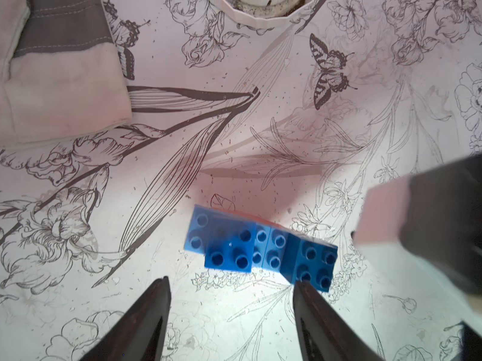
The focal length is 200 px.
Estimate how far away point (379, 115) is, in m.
0.276
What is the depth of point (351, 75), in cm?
27.0
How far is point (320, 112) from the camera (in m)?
0.261
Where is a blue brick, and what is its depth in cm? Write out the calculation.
Position in the image: (309, 258)
Edges: (283, 256), (332, 269)
Apparent size = sqrt((332 - 283)**2 + (269 - 256)**2) = 51 px
True size ~ 3.6 cm
Distance = focal length * true size / apparent size = 200 * 3.6 / 51 = 14.1 cm
